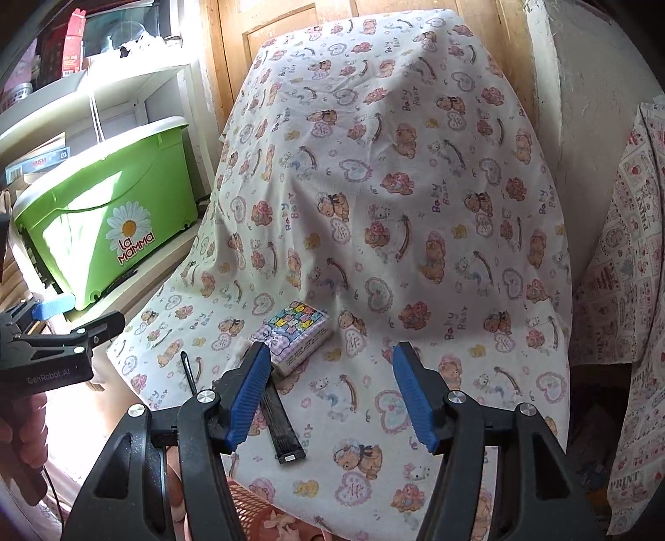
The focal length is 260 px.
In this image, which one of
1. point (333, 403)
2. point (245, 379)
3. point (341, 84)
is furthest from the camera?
point (341, 84)

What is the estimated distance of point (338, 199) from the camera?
9.24 inches

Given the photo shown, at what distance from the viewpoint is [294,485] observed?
5.66 inches

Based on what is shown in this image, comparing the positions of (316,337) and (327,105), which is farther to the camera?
(327,105)

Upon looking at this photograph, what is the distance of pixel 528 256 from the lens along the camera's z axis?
0.246 meters

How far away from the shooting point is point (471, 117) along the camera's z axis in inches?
9.07

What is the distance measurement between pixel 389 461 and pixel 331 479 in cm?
4.5

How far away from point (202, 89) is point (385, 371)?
65.2 centimetres

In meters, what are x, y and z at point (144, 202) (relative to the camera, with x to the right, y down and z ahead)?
(-0.396, -0.163, 0.413)

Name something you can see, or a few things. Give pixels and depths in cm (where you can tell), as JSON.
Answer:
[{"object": "patterned curtain", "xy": [623, 291]}, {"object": "black strap", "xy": [282, 424], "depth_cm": 18.6}]

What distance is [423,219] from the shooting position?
22.6cm

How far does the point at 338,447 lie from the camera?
0.169 meters

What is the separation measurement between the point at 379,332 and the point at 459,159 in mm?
210

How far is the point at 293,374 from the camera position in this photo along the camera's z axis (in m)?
0.232

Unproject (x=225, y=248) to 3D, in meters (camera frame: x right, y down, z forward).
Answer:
(-0.152, -0.046, 0.340)

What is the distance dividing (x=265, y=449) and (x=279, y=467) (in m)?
0.021

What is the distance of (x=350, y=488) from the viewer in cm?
13.9

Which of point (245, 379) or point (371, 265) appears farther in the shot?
point (371, 265)
